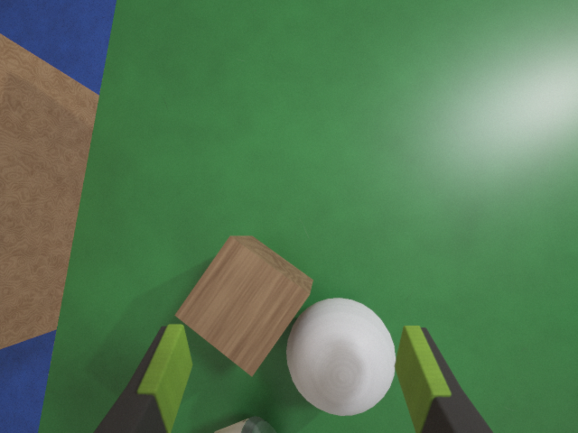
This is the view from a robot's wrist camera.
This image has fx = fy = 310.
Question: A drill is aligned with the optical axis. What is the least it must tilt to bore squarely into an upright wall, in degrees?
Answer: Roughly 83°.

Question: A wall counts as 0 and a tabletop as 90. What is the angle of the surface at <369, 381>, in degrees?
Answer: Roughly 65°.

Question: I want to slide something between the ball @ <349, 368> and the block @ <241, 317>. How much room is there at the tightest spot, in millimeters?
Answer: Roughly 4 mm.

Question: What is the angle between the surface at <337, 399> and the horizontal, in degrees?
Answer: Roughly 24°.

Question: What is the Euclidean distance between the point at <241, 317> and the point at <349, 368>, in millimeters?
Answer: Roughly 65 mm.

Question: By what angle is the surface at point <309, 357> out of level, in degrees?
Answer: Roughly 36°.

